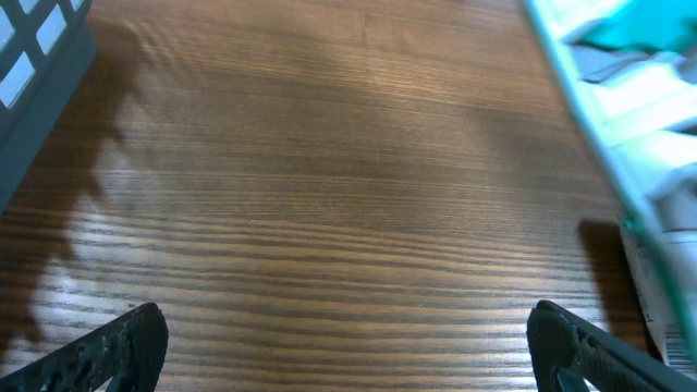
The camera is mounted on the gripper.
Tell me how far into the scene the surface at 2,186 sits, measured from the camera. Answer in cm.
approx. 17.5 cm

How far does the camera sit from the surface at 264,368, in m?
approx. 0.171 m

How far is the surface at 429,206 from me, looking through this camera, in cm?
approx. 24.0 cm

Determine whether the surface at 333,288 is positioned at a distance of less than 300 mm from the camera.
yes

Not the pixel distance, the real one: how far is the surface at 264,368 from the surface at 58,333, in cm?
approx. 9.5 cm

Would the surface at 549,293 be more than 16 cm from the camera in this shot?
yes

